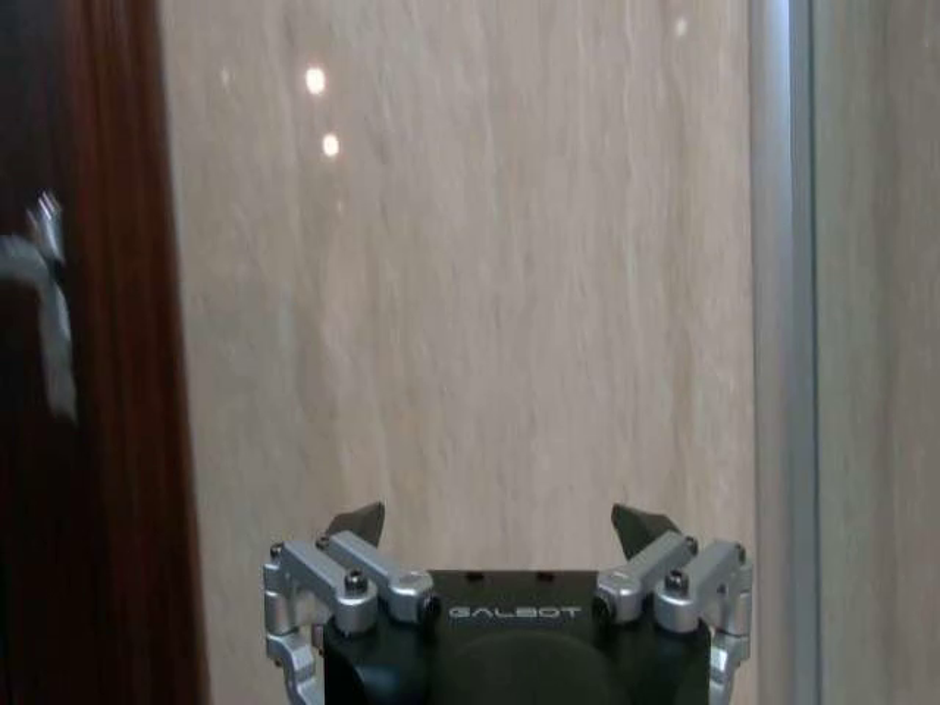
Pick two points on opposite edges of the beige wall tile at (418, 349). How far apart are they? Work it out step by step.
Real size ~ 47.2 cm
Edges: (186, 353), (750, 344)
Apparent size = sqrt((750 - 186)**2 + (353 - 344)**2) = 564 px
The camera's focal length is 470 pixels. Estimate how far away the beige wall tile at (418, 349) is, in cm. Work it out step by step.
Depth = focal length * real size / apparent size = 470 * 47.2 / 564 = 39.3 cm
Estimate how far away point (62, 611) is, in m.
0.329
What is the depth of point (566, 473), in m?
0.397
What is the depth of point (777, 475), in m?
0.434
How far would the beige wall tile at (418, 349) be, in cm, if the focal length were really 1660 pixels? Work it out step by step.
Depth = focal length * real size / apparent size = 1660 * 47.2 / 564 = 138.9 cm
